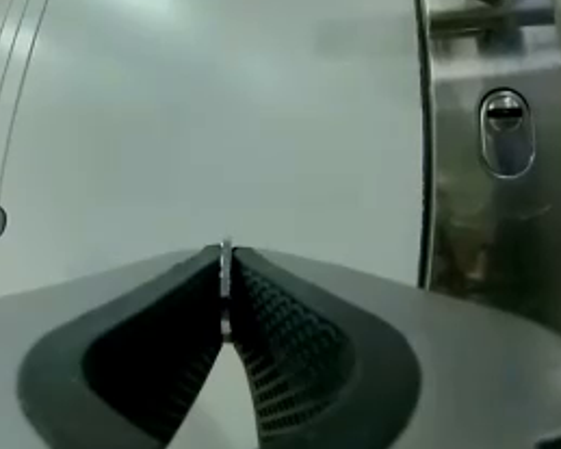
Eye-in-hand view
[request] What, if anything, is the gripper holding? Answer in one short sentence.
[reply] It is holding a thin, silvery metal object upright between its fingertips.
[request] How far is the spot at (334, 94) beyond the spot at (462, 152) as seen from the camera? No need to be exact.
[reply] 1 in
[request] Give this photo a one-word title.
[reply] Keyhole
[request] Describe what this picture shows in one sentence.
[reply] A dark two-fingered gripper pinches a thin metal piece in front of a pale, smooth surface, with a shiny metal panel holding an oval lock fitting on the right.
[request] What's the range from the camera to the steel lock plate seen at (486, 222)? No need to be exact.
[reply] 6 in
